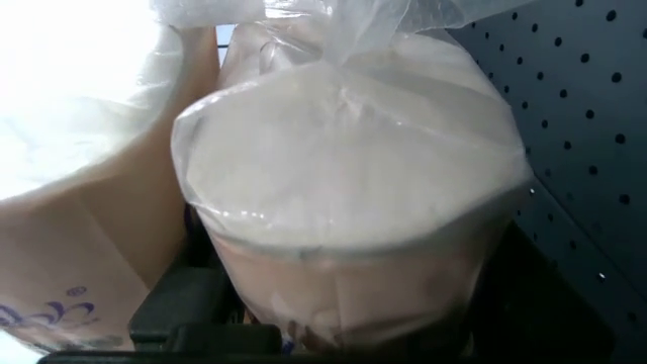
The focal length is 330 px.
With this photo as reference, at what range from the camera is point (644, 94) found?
0.191 metres
